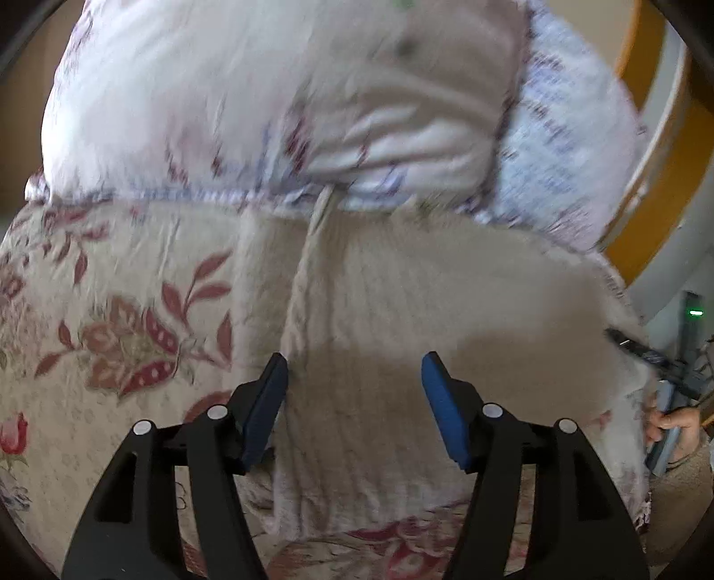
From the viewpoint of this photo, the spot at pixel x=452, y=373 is 0.159 m away.
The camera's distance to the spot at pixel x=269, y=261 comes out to 0.170 m.
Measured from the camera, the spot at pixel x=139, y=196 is 0.187 m away.
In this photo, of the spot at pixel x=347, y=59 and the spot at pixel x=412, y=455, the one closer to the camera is the spot at pixel x=412, y=455.
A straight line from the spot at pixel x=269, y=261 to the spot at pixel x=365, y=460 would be 0.129 m long.
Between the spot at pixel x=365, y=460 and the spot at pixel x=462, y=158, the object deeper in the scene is the spot at pixel x=462, y=158.
